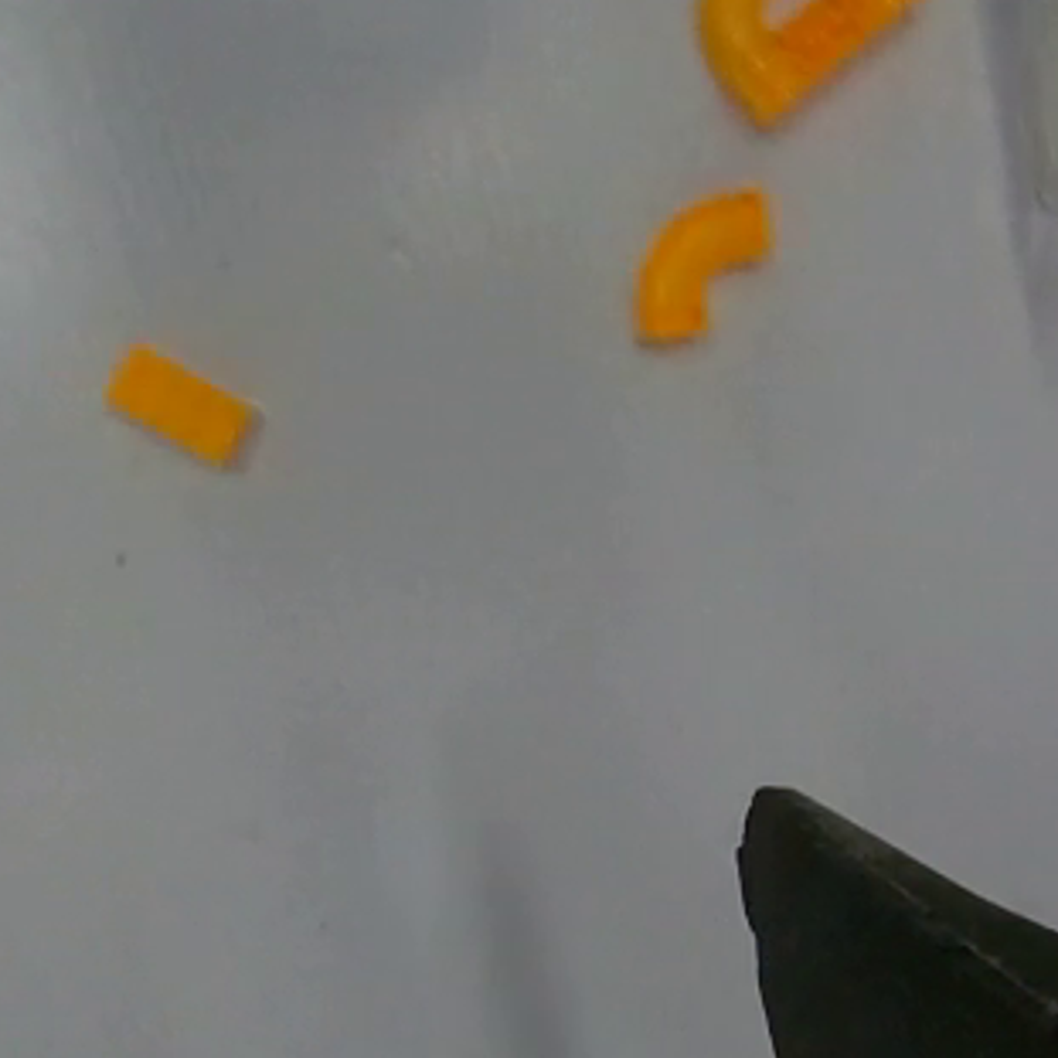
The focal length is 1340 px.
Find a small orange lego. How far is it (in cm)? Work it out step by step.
Location: (726, 233)
Opposite edges: (637, 338), (758, 191)
Apparent span = √((758 - 637)² + (338 - 191)²) = 190 px
Real span ≈ 4.4 cm
Depth = focal length · real span / apparent span = 1340 · 4.4 / 190 = 31.0 cm
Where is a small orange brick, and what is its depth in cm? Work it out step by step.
Location: (164, 399)
Opposite edges: (120, 373), (242, 441)
Apparent span = √((242 - 120)² + (441 - 373)²) = 140 px
Real span ≈ 3.3 cm
Depth = focal length · real span / apparent span = 1340 · 3.3 / 140 = 31.6 cm
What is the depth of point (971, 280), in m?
0.323
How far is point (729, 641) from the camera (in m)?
0.336
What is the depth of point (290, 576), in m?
0.331
